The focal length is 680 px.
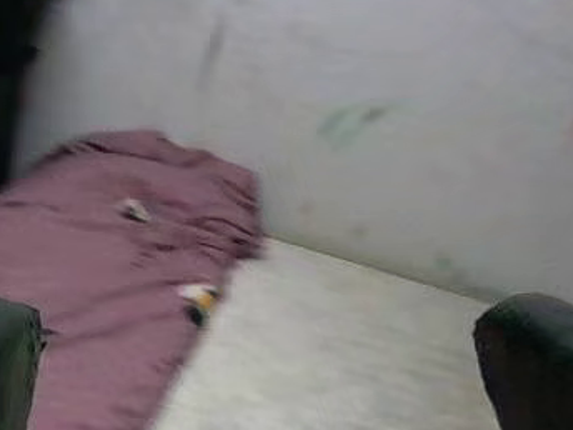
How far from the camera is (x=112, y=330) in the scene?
34.29 inches

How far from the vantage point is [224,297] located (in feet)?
3.660

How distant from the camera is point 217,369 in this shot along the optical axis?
2.966 feet

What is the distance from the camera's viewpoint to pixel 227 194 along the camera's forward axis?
1.335 m

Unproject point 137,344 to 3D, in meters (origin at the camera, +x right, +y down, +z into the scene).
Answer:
(-0.195, 0.169, 0.863)

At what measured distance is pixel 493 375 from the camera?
0.340 feet

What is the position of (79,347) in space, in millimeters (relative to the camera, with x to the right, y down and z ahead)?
(-258, 164, 813)

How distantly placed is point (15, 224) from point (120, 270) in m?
0.195

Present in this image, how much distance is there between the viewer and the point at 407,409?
94.7 centimetres

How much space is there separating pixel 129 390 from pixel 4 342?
730mm

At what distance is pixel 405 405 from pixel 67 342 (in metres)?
0.473

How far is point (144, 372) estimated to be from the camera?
2.672 feet

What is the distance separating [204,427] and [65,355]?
189mm

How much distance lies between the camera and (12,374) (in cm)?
8.4

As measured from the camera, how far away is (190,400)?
0.817 m

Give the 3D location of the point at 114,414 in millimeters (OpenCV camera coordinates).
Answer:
(-190, 219, 718)
